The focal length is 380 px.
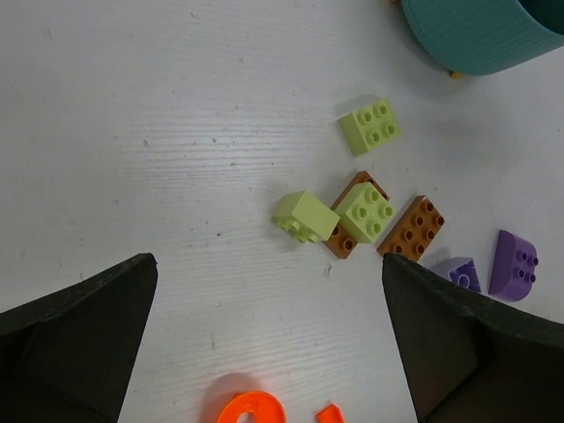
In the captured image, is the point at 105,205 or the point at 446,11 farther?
the point at 446,11

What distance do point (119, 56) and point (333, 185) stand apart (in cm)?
16.9

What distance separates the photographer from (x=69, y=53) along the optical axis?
0.737 feet

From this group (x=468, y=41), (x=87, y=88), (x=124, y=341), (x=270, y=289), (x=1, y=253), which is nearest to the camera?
(x=124, y=341)

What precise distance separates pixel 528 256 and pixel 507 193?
64 millimetres

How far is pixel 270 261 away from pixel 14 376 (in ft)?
0.656

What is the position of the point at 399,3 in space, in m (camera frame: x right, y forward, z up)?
(0.102, 0.331, 0.180)

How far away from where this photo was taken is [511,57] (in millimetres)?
295

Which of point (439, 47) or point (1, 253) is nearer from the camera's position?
point (1, 253)

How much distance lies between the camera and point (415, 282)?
0.368 ft

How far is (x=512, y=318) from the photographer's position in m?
0.080

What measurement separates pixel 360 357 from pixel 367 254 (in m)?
0.079

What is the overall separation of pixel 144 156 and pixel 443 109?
262 millimetres

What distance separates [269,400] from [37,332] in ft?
0.642

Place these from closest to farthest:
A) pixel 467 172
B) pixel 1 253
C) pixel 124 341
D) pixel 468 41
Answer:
pixel 124 341 → pixel 1 253 → pixel 468 41 → pixel 467 172

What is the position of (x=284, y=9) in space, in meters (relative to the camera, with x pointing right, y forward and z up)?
(0.002, 0.285, 0.150)

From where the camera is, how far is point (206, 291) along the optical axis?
248 millimetres

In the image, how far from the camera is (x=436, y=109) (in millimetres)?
341

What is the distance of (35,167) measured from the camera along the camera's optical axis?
0.214 metres

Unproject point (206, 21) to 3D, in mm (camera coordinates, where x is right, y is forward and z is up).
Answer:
(-51, 260, 129)

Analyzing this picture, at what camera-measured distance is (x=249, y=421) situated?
249mm

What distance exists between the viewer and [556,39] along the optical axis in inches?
10.56

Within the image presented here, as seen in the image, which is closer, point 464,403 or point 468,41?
point 464,403
